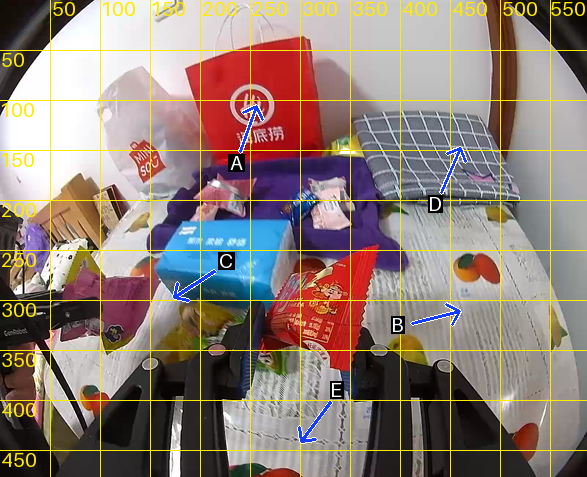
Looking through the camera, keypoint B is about 0.196 m away.
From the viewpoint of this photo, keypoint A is 0.342 m away.
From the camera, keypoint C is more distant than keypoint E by 0.127 m.
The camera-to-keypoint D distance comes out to 0.346 m.
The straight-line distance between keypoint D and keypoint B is 0.355 m.
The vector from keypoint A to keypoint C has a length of 0.341 m.
